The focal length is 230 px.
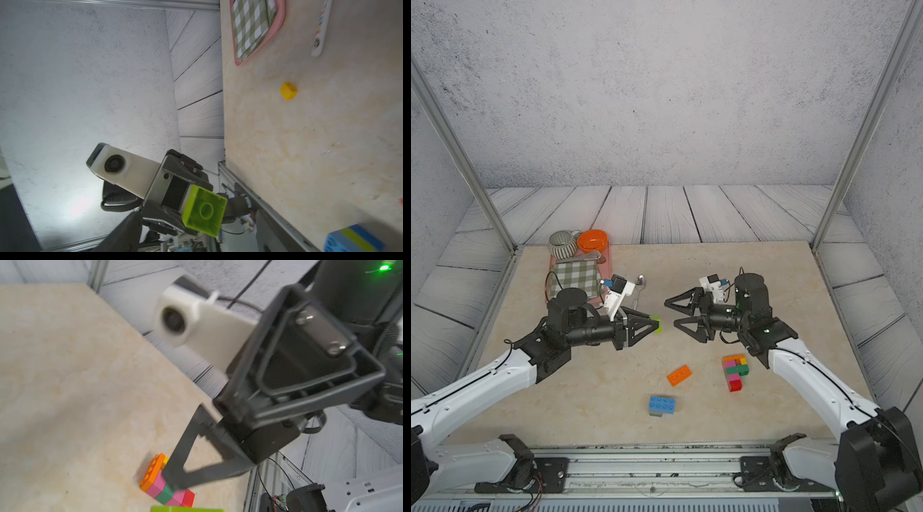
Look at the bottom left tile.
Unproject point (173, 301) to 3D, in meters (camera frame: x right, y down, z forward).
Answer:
(-0.020, -0.054, 0.162)

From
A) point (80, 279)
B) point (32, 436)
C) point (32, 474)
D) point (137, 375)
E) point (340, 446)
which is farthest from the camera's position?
point (340, 446)

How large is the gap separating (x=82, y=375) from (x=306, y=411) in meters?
0.445

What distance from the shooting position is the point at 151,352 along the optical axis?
67.7cm

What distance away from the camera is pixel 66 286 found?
0.628 m

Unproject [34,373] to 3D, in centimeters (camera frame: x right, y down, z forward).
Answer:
(-29.8, -2.1, 38.0)

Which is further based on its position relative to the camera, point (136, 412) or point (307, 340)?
point (136, 412)

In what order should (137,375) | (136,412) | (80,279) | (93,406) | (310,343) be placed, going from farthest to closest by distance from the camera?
(80,279) → (137,375) → (136,412) → (93,406) → (310,343)

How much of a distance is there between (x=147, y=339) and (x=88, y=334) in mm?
197

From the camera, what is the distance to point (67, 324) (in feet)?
1.720

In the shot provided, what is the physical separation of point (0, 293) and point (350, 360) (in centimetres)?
62.5

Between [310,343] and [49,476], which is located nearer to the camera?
[310,343]

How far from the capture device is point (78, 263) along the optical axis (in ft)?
2.111

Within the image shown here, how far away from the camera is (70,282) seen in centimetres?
65.4

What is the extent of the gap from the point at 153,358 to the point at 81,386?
0.858 feet

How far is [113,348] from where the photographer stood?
571 millimetres

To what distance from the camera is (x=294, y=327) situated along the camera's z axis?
0.403ft

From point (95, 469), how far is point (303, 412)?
12.79 inches

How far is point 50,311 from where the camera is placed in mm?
518

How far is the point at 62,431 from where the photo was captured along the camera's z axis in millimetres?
339

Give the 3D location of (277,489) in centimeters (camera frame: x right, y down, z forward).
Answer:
(18.7, 24.5, 56.7)

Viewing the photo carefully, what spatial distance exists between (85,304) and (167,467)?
0.626 metres

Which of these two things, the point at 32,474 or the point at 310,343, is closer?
the point at 310,343
